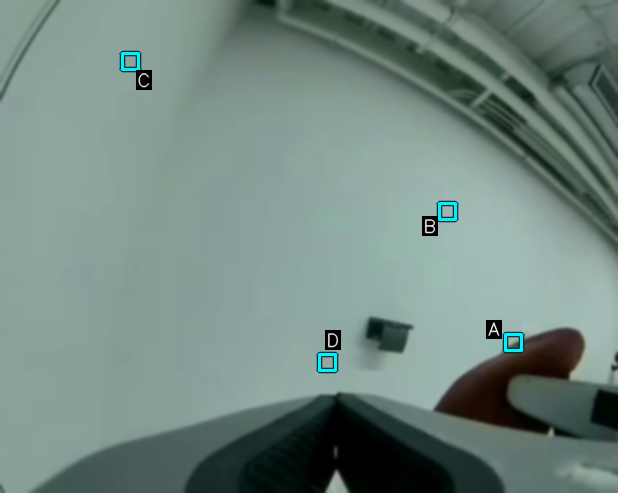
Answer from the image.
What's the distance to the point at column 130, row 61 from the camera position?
573 millimeters
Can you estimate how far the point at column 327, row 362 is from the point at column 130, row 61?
1248 millimeters
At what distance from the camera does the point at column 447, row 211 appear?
1318 millimeters
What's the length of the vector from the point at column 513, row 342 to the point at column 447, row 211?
979 millimeters
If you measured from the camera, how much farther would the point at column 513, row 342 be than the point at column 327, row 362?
274 millimeters
